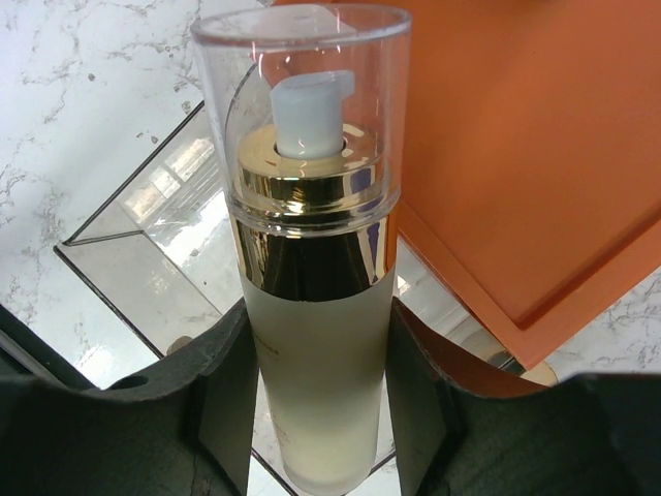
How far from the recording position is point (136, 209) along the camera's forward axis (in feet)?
0.997

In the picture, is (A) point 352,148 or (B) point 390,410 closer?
(A) point 352,148

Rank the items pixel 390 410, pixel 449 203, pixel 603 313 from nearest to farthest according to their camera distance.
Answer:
1. pixel 390 410
2. pixel 449 203
3. pixel 603 313

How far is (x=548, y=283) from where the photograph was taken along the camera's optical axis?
0.149 m

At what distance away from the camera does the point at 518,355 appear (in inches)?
5.89

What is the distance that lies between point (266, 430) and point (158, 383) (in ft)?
0.906

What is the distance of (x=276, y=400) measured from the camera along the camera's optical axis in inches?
5.19

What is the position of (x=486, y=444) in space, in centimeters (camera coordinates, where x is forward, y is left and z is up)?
(5.4, -2.1, -2.6)

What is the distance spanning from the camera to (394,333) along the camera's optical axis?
11.8 cm

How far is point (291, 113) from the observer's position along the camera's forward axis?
0.255 feet

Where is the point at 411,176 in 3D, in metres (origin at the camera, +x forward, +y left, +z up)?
(0.147, -0.030, 0.027)

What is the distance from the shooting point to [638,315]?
292 mm

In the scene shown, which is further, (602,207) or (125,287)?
(125,287)

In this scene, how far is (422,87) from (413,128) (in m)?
0.015

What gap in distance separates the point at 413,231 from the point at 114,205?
0.251 m

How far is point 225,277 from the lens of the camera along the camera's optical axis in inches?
12.06

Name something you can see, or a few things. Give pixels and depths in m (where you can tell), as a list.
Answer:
- cream gold-capped tube (310,258): 0.090 m
- clear drawer (134,258)
- orange box (516,155): 0.145 m
